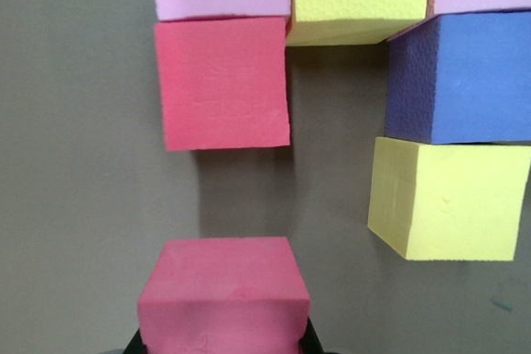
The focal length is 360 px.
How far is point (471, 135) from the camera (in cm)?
17.8
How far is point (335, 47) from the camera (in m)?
0.225
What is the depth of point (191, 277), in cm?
13.9
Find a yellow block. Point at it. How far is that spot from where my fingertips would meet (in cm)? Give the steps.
Where the fingertips would meet: at (227, 326), depth ≈ 16.4 cm
Yellow block: at (340, 8), depth ≈ 16.3 cm
Forward = object depth − fingertip depth = 16.3 − 16.4 = -0.1 cm
Right of the fingertips ≈ 5.2 cm
Down from the fingertips ≈ -14.5 cm
Total distance = √(forward² + right² + down²) = √((-0.1)² + 5.2² + (-14.5)²) = 15.4 cm
